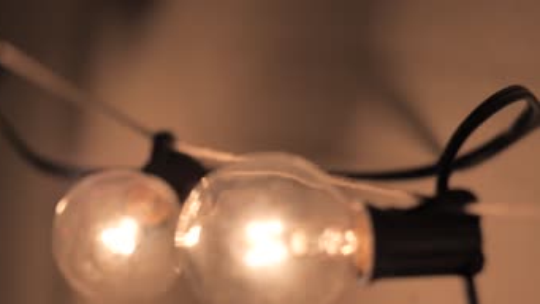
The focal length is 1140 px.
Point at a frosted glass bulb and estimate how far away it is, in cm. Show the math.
Pixel: (271, 241)
Opposite edges: (176, 238), (369, 246)
Apparent span = √((369 - 176)² + (246 - 238)²) = 193 px
Physical span ≈ 4.5 cm
Depth = focal length · physical span / apparent span = 1140 · 4.5 / 193 = 26.6 cm
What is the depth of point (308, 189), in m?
0.26
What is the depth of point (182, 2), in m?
0.38
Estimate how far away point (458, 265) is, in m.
0.27
